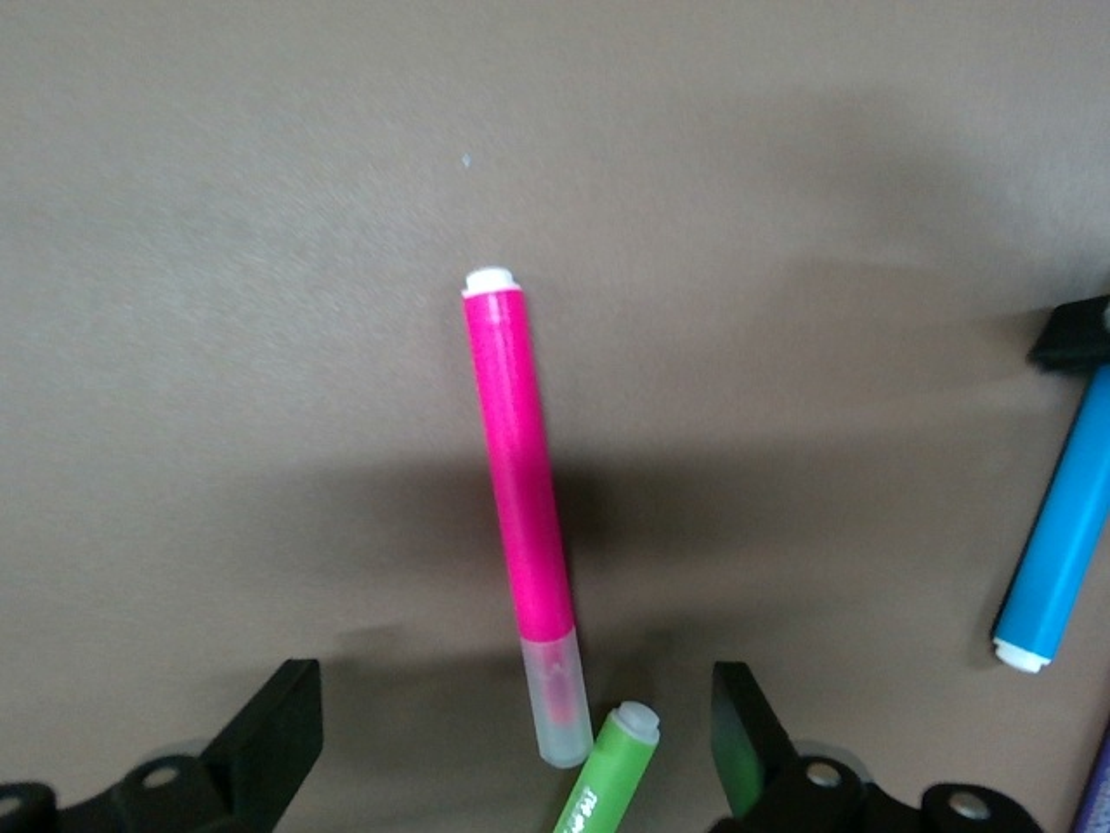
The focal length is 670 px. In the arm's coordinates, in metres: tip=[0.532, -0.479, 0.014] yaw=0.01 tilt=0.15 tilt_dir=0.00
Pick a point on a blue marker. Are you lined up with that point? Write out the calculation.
Blue marker: at (1077, 502)
Going straight down, the gripper lands at: (513, 650)
Error right in the picture ~ 0.163 m
Error up in the picture ~ 0.034 m
Picture right, in the arm's axes = (cos(yaw), sin(yaw)) = (cos(0.01), sin(0.01)) = (1.000, 0.010)
Picture up, in the arm's axes = (-sin(yaw), cos(yaw)) = (-0.010, 1.000)
Move = error right * picture right + error up * picture up = 0.163 * (1.000, 0.010) + 0.034 * (-0.010, 1.000) = (0.163, 0.036) m
Goal = tip + move = (0.532, -0.479) + (0.163, 0.036) = (0.695, -0.443) m
Length of the move = sqrt(0.163**2 + 0.036**2) = 0.167 m
Lined up (within 0.02 m)? 0.167 >= 0.02, so no
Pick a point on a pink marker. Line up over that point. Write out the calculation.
Pink marker: at (495, 308)
Going straight down, the gripper lands at: (513, 650)
Error right in the picture ~ -0.003 m
Error up in the picture ~ 0.090 m
Picture right, in the arm's axes = (cos(yaw), sin(yaw)) = (cos(0.01), sin(0.01)) = (1.000, 0.010)
Picture up, in the arm's axes = (-sin(yaw), cos(yaw)) = (-0.010, 1.000)
Move = error right * picture right + error up * picture up = -0.003 * (1.000, 0.010) + 0.090 * (-0.010, 1.000) = (-0.004, 0.090) m
Goal = tip + move = (0.532, -0.479) + (-0.004, 0.090) = (0.528, -0.389) m
Length of the move = sqrt((-0.004)**2 + 0.090**2) = 0.090 m
Lined up before the move (within 0.02 m)? 0.090 >= 0.02, so no
